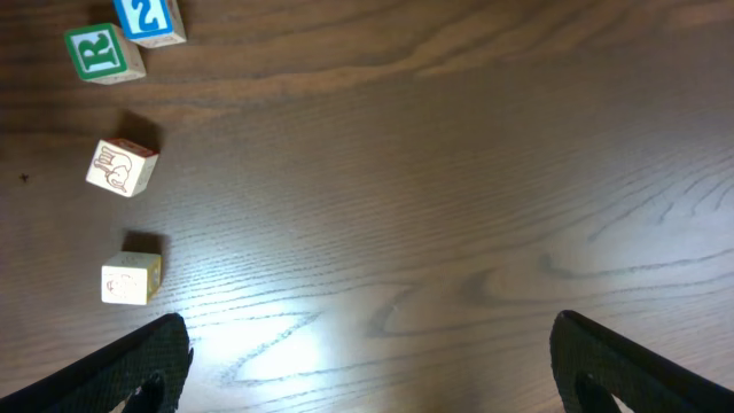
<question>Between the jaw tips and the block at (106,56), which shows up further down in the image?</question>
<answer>In the image, the jaw tips appear further down.</answer>
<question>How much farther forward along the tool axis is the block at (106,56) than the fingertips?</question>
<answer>The block at (106,56): 17.8 cm.</answer>
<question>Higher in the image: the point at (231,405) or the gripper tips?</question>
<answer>The gripper tips are higher in the image.</answer>
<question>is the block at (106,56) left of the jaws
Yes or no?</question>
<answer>yes</answer>
